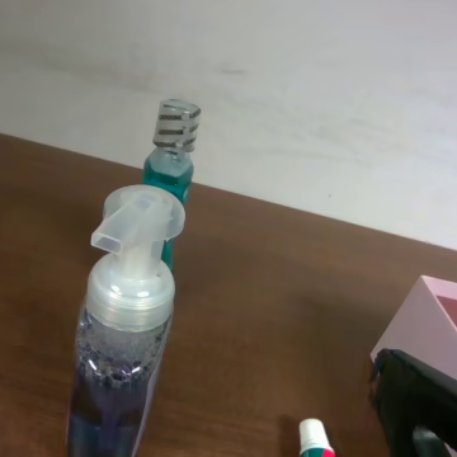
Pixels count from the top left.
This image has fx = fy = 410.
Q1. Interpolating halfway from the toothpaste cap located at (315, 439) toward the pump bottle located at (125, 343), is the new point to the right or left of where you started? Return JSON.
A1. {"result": "left"}

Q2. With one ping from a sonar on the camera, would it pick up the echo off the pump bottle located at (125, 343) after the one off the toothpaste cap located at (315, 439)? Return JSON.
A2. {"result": "no"}

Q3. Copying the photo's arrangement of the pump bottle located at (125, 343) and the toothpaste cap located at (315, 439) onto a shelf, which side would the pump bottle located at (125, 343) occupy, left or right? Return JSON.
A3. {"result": "left"}

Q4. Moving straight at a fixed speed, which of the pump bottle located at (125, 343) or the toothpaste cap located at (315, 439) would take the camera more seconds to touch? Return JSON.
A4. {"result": "the toothpaste cap"}

